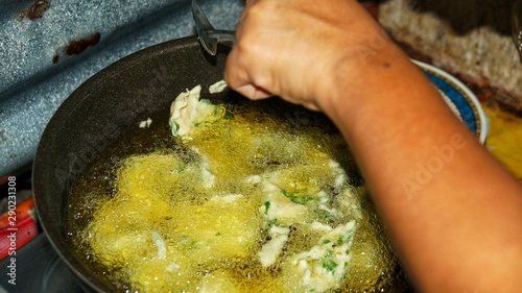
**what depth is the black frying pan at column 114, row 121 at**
about 77.2 cm

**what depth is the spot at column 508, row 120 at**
about 98.4 cm

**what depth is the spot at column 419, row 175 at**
about 58.3 cm

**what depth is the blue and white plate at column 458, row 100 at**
about 93.5 cm

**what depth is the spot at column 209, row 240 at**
about 69.8 cm

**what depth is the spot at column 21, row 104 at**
about 79.9 cm

